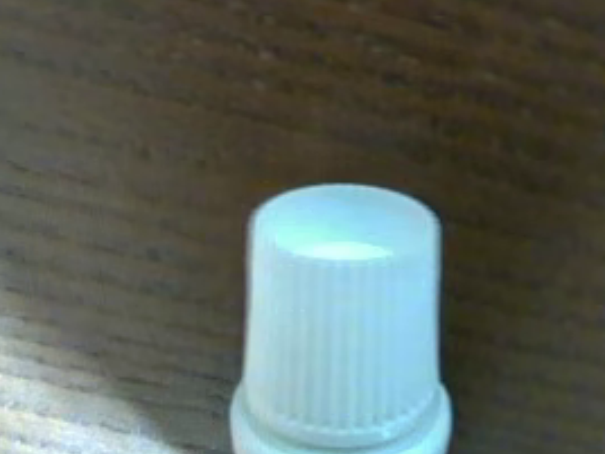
Depth of the surface at (x=513, y=206) from the viewer? Tell me briefly.
Roughly 73 mm from the viewpoint.
Find the distance between the surface at (x=7, y=290) and the camera. Tell me briefly.
81 mm or so.
Quick one: depth of the surface at (x=563, y=303)? Tell me briefly.
Looks like 77 mm.
Tell me how far into the scene the surface at (x=330, y=409) sits, measured from the camera. Tell me briefly.
About 67 mm.
